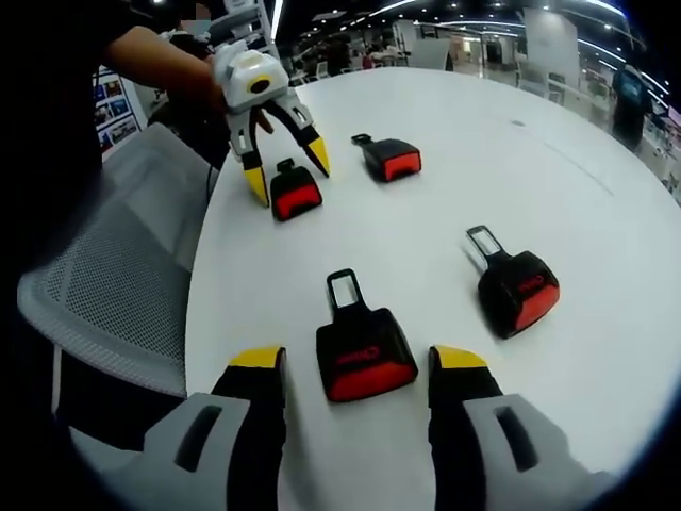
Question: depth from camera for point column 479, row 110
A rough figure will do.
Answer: 0.38 m

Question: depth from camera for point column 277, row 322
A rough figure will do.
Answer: 0.15 m

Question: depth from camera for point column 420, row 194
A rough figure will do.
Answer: 0.21 m

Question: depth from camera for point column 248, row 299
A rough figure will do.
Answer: 0.17 m

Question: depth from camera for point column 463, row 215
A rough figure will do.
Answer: 0.18 m

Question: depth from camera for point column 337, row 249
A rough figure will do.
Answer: 0.19 m

